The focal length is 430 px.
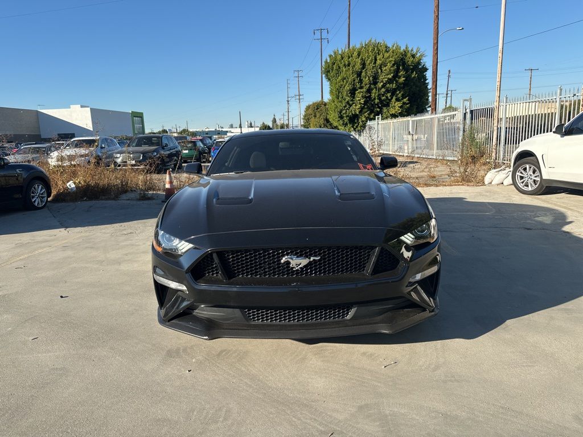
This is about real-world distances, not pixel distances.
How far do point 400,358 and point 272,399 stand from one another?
92 cm

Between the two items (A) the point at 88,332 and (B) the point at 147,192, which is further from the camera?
(B) the point at 147,192

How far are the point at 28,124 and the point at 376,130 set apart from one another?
54438 millimetres

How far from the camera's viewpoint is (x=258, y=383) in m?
2.64

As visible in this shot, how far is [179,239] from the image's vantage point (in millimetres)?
2709

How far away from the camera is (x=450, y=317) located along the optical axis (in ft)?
11.1

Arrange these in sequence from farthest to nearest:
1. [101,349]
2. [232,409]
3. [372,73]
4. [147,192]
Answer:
[372,73], [147,192], [101,349], [232,409]

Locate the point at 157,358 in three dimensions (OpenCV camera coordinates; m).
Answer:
(-0.92, 0.96, 2.95)

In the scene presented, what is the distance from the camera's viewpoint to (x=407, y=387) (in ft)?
8.39

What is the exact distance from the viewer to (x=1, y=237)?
267 inches

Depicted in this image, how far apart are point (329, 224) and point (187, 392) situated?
1.32 metres

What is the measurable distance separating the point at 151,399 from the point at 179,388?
18 cm

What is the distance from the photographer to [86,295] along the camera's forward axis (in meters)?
4.15

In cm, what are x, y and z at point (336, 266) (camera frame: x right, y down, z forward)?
(27, 29, 257)

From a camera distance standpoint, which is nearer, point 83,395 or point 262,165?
point 83,395

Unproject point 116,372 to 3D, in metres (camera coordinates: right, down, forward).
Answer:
(-1.13, 1.00, 2.78)

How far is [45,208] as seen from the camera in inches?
366

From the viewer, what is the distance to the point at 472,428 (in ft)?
7.22

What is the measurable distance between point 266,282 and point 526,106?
13356 mm

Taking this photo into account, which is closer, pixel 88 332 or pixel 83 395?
pixel 83 395

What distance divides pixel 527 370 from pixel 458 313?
31.4 inches

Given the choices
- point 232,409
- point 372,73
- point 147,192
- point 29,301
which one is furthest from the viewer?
point 372,73

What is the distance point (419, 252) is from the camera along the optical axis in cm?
270
